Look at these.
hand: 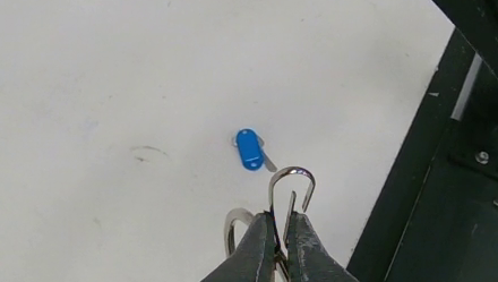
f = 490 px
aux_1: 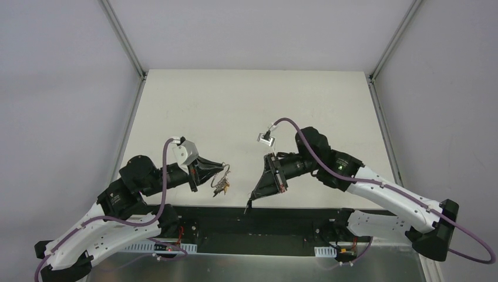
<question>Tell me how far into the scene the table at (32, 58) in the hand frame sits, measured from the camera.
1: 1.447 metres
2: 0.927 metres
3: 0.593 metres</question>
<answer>3</answer>
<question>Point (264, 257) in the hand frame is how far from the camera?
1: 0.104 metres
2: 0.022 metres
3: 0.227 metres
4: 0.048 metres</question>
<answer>1</answer>
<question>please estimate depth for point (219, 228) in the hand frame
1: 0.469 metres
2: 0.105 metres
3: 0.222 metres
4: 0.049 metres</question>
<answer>1</answer>
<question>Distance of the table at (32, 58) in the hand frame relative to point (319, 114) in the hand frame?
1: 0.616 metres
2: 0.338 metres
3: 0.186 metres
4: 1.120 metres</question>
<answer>2</answer>
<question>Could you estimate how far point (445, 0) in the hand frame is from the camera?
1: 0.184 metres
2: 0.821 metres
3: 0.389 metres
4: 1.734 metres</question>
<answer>1</answer>
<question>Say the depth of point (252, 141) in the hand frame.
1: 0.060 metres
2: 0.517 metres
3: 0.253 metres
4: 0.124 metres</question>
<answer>2</answer>
